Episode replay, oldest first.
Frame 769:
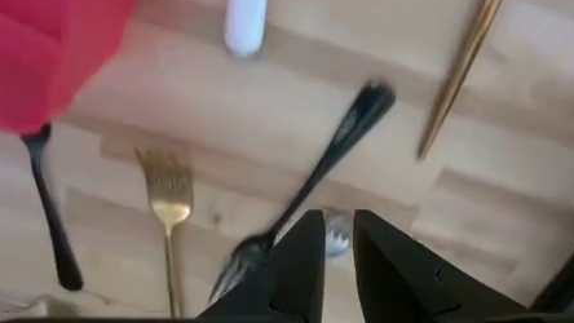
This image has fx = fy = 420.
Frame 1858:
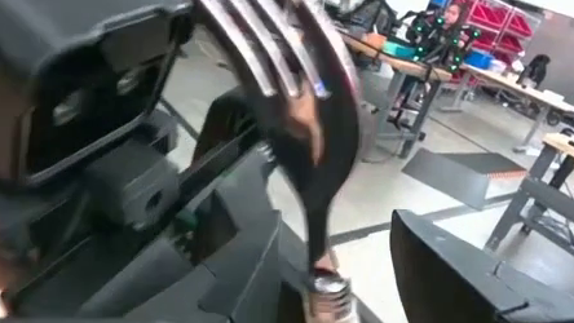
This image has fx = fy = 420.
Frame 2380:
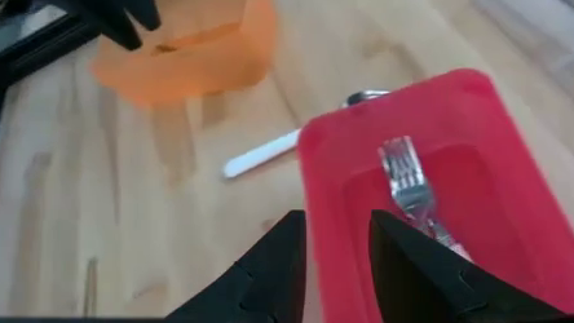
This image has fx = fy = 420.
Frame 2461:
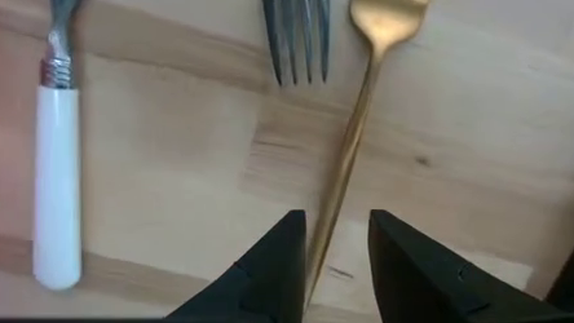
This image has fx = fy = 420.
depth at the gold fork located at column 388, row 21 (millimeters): 153
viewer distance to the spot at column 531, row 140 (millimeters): 169
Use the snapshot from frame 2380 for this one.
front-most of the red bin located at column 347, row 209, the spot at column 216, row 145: red bin located at column 347, row 209
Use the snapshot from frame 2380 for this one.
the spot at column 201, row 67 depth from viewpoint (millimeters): 411
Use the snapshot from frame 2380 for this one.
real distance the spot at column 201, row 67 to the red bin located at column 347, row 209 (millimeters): 207
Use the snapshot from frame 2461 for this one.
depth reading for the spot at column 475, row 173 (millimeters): 174
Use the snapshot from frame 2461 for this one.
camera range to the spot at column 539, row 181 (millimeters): 175
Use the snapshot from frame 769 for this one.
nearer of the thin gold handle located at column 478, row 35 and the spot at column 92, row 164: thin gold handle located at column 478, row 35
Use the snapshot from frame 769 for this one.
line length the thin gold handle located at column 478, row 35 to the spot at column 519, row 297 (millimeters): 167
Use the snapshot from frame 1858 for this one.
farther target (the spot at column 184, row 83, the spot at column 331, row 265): spot at column 184, row 83
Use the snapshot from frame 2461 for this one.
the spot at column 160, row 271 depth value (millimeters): 191
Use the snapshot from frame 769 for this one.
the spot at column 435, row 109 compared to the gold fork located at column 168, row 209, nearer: spot at column 435, row 109
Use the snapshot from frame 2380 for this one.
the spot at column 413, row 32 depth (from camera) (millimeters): 381
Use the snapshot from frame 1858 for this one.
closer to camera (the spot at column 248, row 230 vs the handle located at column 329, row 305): spot at column 248, row 230
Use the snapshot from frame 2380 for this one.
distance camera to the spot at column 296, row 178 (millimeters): 346
